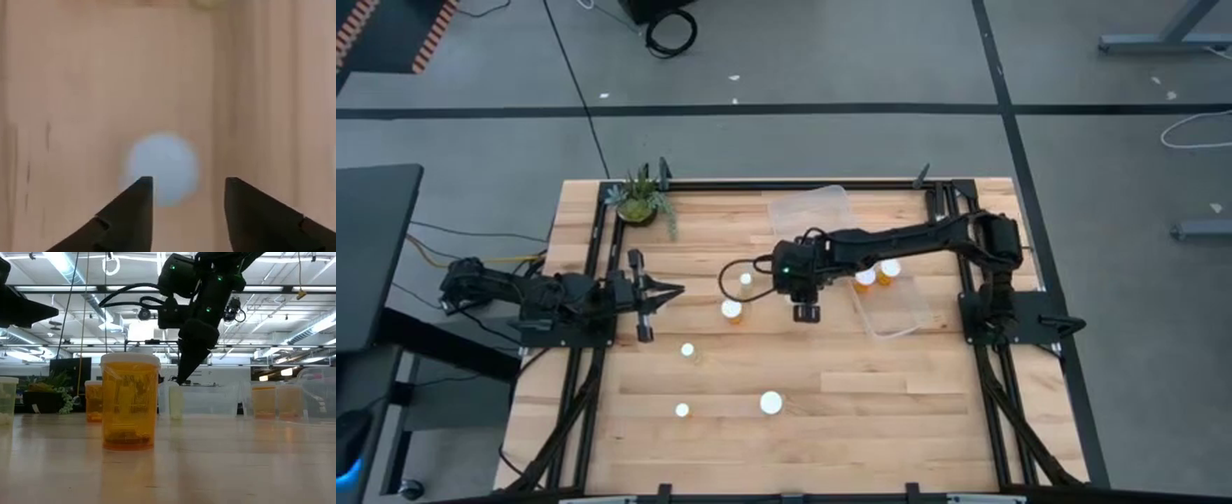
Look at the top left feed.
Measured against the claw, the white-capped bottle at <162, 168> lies left.
